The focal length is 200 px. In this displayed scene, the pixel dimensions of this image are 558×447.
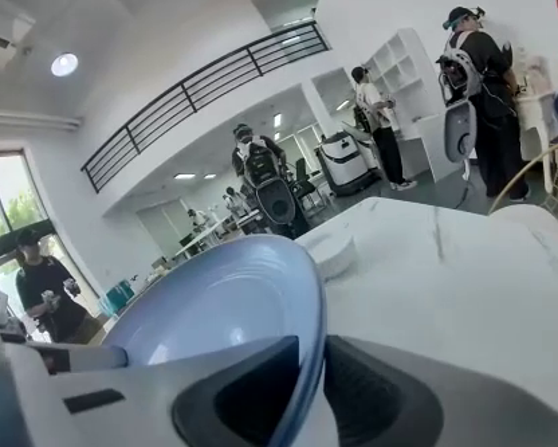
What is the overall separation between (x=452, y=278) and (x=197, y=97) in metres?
4.828

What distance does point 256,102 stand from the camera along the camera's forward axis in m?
3.685

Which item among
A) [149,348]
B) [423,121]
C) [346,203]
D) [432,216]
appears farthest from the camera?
[346,203]

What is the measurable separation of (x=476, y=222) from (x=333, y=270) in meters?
0.227

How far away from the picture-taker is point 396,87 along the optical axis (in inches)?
88.57

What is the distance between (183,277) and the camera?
0.201 meters

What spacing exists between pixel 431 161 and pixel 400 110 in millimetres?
1102

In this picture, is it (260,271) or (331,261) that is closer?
(260,271)

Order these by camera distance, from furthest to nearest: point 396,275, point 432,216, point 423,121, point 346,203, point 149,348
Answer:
point 346,203 > point 423,121 > point 432,216 > point 396,275 > point 149,348

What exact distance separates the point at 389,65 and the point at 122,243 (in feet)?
19.722

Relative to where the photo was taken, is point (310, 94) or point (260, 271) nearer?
point (260, 271)

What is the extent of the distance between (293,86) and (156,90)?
112.56 inches

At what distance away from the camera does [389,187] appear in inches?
105.44

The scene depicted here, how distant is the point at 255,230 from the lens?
448.6 centimetres

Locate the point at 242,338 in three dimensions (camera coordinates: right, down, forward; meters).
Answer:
(-0.031, 0.088, 0.143)

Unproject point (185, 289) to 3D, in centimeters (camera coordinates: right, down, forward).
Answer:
(-9.7, 6.5, 19.6)

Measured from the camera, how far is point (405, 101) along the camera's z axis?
2268mm

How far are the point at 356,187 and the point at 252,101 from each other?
256.5 centimetres

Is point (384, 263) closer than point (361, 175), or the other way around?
point (384, 263)

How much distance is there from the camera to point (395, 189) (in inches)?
98.04

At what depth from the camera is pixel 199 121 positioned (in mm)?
3748

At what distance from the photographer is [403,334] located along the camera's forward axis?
0.147m

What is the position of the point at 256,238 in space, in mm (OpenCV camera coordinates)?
(-20, 13, 181)
